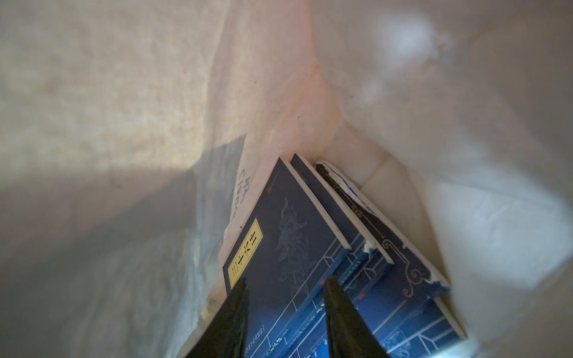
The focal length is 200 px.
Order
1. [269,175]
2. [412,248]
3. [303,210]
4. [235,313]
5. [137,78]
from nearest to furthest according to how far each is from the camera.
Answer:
[137,78] < [235,313] < [412,248] < [303,210] < [269,175]

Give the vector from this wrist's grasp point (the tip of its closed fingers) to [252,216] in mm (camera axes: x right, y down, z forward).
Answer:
(-33, -10, 122)

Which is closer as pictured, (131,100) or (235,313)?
(131,100)

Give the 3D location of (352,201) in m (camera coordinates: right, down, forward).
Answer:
(0.056, 0.019, 0.160)

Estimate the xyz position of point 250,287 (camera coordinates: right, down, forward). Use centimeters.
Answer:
(-3.1, 10.0, 19.4)

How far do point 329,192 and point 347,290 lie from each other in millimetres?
65

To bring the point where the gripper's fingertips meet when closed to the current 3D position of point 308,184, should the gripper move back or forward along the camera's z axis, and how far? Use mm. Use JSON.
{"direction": "forward", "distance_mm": 81}

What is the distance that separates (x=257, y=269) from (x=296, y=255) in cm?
5.3

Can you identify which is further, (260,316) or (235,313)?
(260,316)

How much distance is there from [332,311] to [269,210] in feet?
0.406

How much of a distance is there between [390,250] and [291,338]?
9.5 centimetres

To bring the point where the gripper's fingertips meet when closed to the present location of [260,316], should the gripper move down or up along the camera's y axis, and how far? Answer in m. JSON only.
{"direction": "down", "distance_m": 0.063}

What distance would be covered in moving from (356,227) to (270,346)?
0.114 m

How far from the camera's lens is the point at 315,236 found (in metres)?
0.149

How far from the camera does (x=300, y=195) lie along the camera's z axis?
0.555ft

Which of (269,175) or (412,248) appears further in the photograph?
(269,175)

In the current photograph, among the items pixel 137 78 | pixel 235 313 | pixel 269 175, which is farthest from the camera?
pixel 269 175

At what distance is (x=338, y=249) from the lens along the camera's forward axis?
132mm

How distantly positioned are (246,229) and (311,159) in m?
0.100

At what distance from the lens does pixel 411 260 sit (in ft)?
0.411

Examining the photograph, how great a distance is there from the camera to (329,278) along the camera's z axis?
0.295 feet

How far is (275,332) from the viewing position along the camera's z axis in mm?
159

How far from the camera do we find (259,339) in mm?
170

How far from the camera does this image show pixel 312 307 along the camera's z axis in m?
0.142

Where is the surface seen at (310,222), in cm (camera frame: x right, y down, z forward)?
(2.1, 3.3, 15.5)

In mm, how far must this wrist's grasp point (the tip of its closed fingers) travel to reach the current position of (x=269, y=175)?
126

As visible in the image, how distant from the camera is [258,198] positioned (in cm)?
21.8
